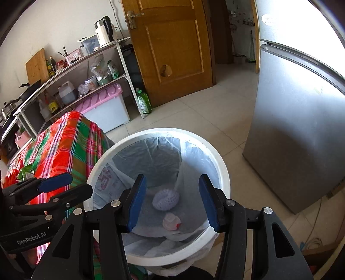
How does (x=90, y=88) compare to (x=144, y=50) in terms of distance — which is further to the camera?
(x=90, y=88)

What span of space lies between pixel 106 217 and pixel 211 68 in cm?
153.3

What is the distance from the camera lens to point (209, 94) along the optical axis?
1.266 metres

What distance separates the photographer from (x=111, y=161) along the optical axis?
25.0cm

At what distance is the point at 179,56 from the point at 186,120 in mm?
621

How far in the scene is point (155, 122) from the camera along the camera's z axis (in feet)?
3.589

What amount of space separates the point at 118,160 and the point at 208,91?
4.349 ft

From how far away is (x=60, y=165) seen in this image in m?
0.194

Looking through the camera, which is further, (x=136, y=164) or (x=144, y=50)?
(x=144, y=50)

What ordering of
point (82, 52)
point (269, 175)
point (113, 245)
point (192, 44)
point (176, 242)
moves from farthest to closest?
point (192, 44)
point (82, 52)
point (269, 175)
point (176, 242)
point (113, 245)

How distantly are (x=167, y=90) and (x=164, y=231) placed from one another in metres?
1.170

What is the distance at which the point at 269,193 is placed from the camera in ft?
1.685

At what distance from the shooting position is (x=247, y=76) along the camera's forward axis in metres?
1.579

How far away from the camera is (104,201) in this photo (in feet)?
0.701

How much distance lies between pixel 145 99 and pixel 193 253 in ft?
3.772

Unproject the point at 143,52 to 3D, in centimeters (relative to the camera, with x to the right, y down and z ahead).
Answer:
(-22.7, -76.3, 88.1)

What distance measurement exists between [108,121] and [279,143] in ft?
3.885

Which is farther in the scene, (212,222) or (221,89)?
(221,89)

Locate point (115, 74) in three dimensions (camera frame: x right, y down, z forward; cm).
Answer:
(-52.4, -66.0, 103.0)

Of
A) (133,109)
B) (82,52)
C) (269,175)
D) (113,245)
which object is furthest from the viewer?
(133,109)

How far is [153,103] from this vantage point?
3.983ft

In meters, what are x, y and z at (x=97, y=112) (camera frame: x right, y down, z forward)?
(-0.602, -0.267, 0.942)

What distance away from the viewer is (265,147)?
0.475m
